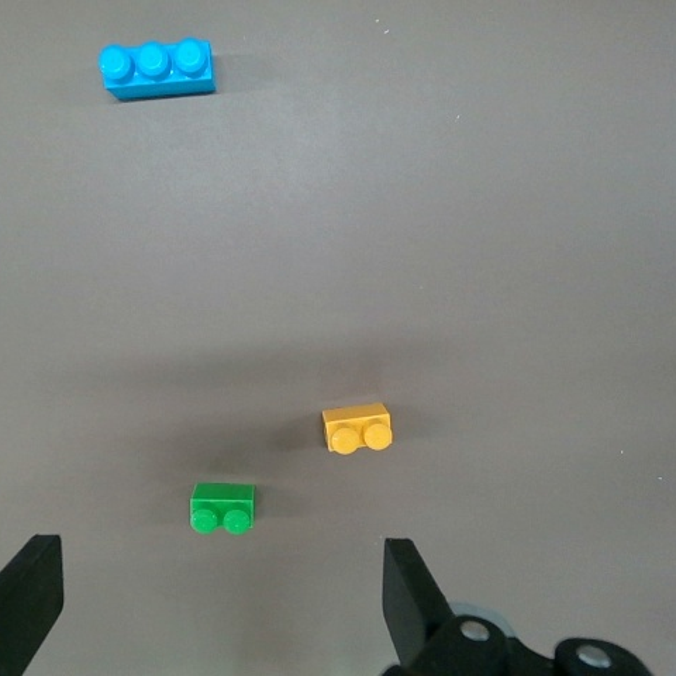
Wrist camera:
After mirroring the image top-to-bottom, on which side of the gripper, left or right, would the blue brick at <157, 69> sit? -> left
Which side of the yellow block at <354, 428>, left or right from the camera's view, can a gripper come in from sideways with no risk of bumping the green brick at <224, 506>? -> right
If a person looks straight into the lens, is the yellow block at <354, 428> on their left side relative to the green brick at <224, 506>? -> yes
